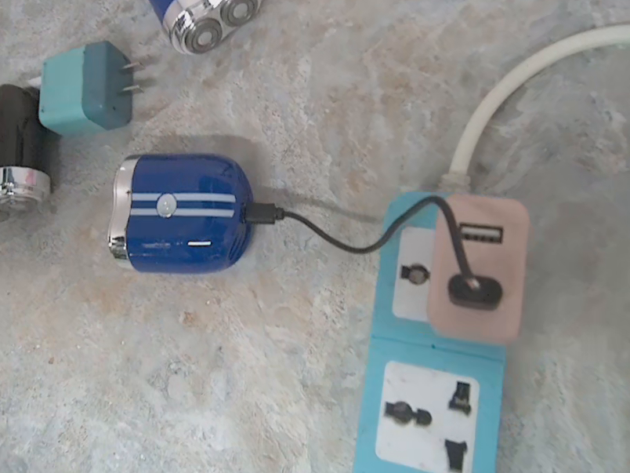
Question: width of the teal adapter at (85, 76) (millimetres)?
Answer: 52 mm

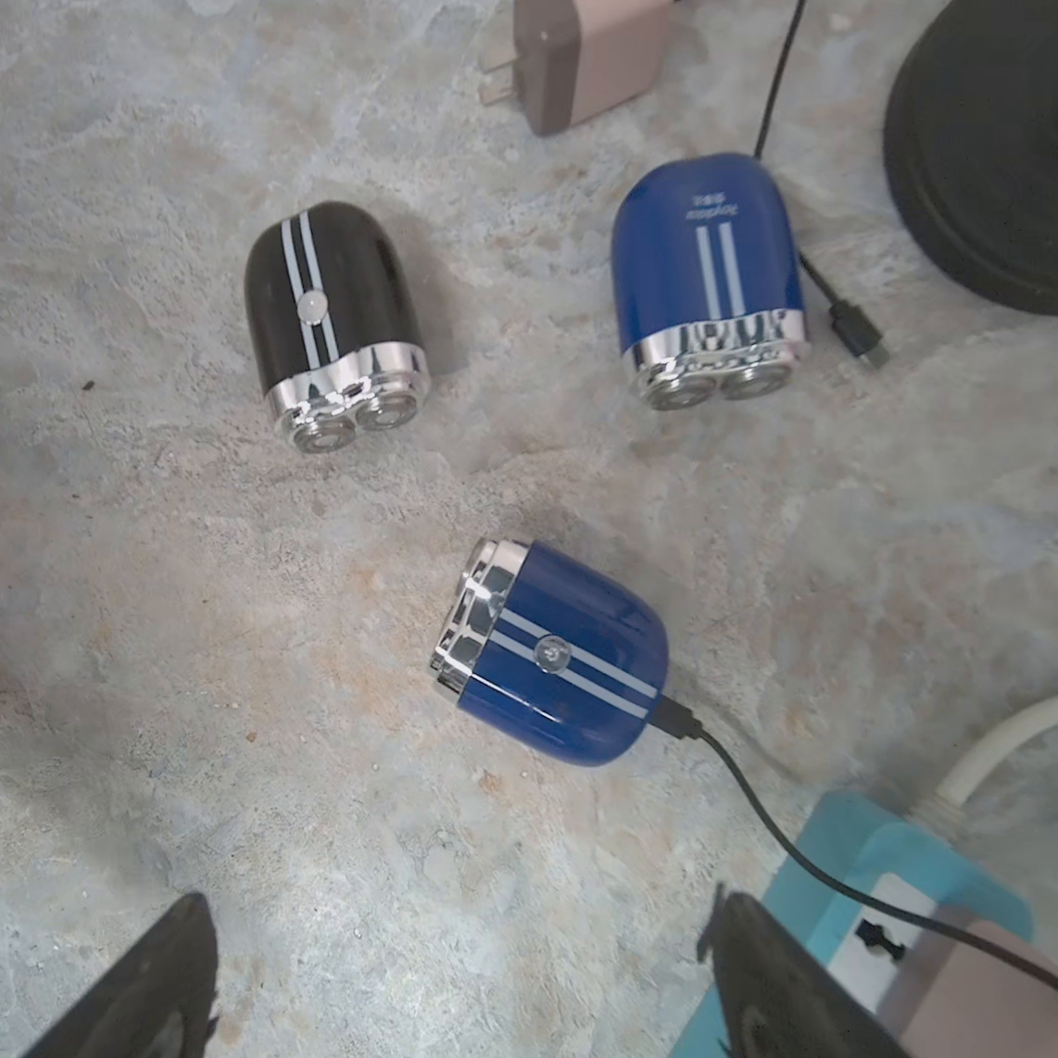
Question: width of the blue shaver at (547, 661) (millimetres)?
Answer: 68 mm

